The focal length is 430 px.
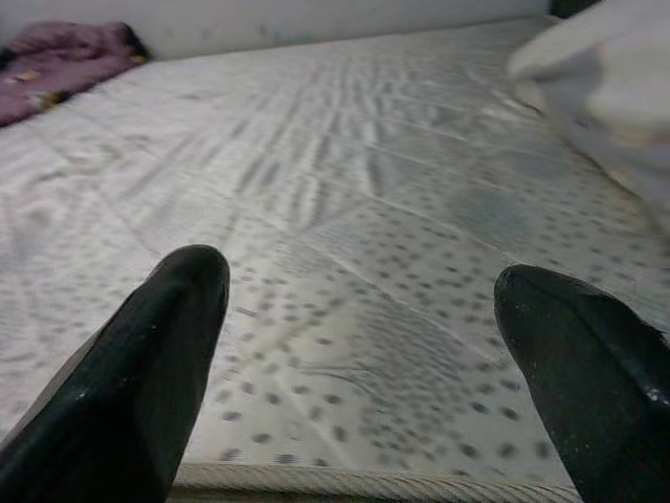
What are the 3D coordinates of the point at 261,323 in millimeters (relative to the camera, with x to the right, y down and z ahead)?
(-52, 49, 286)

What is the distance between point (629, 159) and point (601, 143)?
0.050m

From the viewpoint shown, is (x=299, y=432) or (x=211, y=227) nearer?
(x=299, y=432)

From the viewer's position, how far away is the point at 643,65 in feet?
1.102

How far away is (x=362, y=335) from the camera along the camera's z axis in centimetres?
26.7

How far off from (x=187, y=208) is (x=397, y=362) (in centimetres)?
30.2

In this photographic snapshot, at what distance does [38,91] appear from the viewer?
40.13 inches

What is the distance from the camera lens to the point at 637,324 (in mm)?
67

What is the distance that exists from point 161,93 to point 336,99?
1.513 feet

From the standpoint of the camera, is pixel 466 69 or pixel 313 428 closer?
pixel 313 428

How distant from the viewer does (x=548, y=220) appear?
14.20 inches

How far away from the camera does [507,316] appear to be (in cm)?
9.8

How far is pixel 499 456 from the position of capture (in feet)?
0.645

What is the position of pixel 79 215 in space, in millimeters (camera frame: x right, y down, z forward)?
(-289, -39, 470)

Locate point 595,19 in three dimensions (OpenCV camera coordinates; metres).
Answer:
(0.278, -0.251, 0.459)

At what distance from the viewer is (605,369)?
0.212 feet

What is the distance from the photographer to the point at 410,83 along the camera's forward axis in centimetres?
78.1

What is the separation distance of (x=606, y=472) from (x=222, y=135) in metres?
0.654

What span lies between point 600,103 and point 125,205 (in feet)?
1.593

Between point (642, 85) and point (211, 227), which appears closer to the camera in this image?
point (642, 85)

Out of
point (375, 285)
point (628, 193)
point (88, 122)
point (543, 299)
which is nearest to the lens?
point (543, 299)

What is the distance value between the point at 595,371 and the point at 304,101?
2.466 feet

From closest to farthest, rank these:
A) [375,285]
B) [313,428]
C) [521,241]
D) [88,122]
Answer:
[313,428] → [375,285] → [521,241] → [88,122]
